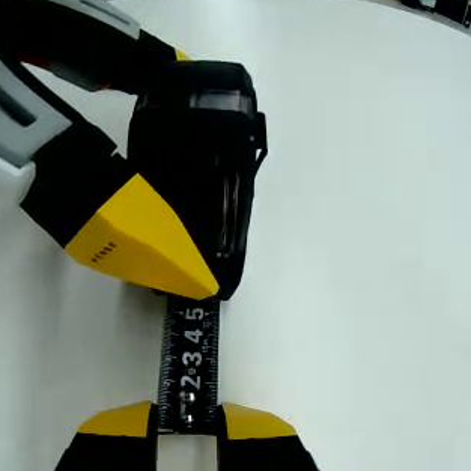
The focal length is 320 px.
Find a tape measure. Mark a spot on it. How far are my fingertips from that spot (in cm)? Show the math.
Where the fingertips would meet: at (200, 400), depth ~ 12.5 cm
Tape measure: at (190, 337), depth ~ 12.3 cm
Forward = object depth - fingertip depth = 12.3 - 12.5 = -0.2 cm
Right of the fingertips ~ -0.4 cm
Down from the fingertips ~ -2.9 cm
Distance = sqrt(forward**2 + right**2 + down**2) = sqrt((-0.2)**2 + (-0.4)**2 + (-2.9)**2) = 2.9 cm
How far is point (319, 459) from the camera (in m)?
0.11
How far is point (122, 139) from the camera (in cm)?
20.9
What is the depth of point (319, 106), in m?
0.21
